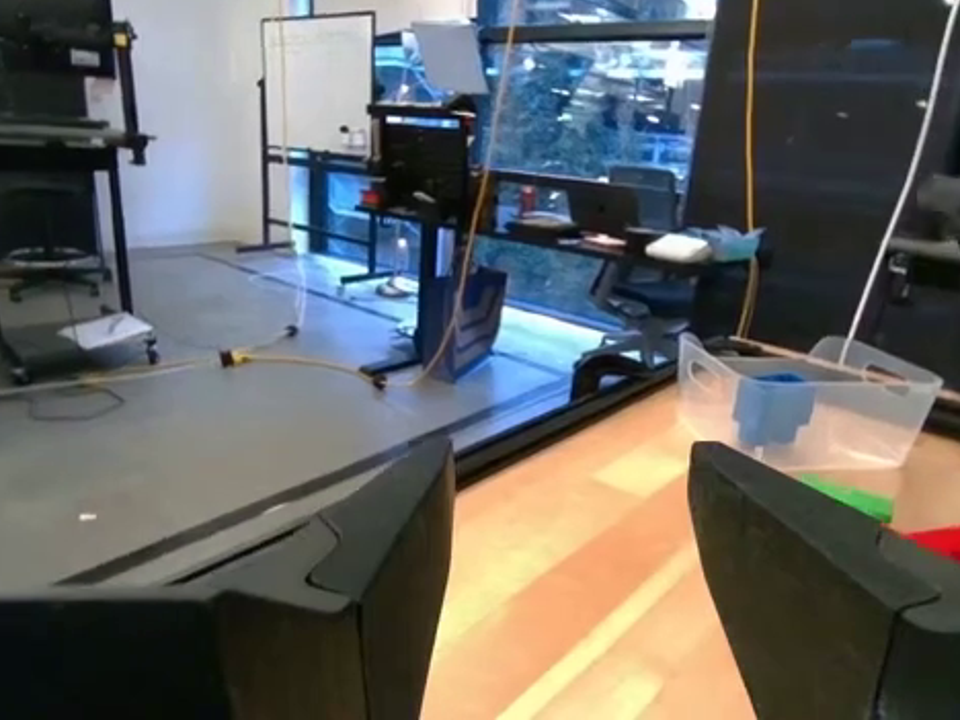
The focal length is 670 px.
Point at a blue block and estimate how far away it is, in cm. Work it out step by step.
Pixel: (774, 398)
Endpoints: (735, 410), (813, 410)
Size in the image = 813 - 735 = 78 px
Actual size: about 6.4 cm
Distance = focal length * actual size / size in the image = 670 * 6.4 / 78 = 55.0 cm
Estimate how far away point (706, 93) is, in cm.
265.5
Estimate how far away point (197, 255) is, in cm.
477.4
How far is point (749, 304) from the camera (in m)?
2.372
